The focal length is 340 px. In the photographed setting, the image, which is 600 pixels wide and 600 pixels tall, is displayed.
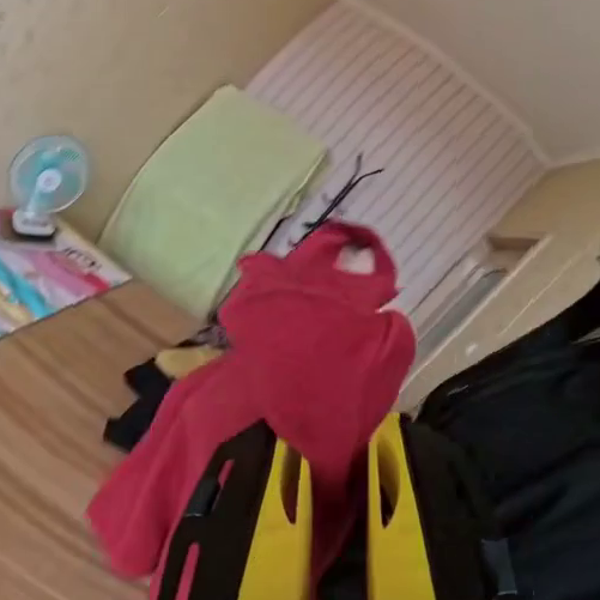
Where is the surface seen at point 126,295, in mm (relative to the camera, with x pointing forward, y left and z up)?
(1392, 739, 61)

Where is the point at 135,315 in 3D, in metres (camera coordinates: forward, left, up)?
(1.307, 0.655, -0.027)

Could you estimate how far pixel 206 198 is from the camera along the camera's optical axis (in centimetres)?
241.8

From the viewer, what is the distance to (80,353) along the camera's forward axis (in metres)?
0.947

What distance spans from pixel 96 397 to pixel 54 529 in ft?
1.341

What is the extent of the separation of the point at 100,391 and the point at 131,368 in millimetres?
168

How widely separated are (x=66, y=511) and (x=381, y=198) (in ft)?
9.126

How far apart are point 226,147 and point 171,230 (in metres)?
0.694

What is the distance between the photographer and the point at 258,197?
2462 mm

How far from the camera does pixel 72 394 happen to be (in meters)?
0.796

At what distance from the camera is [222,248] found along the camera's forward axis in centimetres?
246.9

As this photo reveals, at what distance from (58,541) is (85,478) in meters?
0.166

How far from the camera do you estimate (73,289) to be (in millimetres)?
1207

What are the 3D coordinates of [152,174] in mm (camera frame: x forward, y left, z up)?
(2360, 1053, 959)

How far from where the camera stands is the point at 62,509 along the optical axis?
52.0 centimetres

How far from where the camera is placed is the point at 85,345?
39.02 inches

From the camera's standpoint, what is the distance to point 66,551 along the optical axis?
17.75 inches

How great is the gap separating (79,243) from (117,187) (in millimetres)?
873
